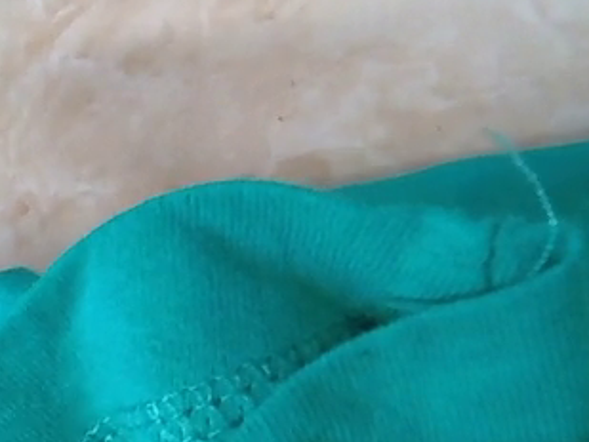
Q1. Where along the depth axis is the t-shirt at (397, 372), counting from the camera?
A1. Approximately 2.7 inches

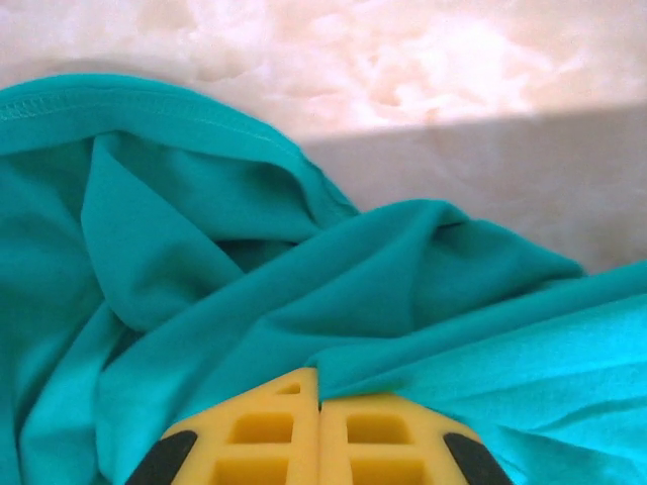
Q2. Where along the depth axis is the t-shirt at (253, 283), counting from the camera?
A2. Approximately 5.5 inches

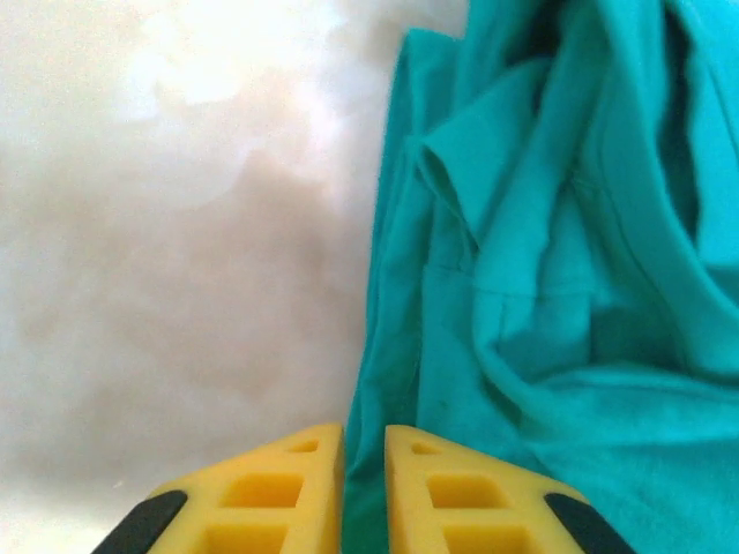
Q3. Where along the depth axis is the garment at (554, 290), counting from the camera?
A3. Approximately 4.1 inches

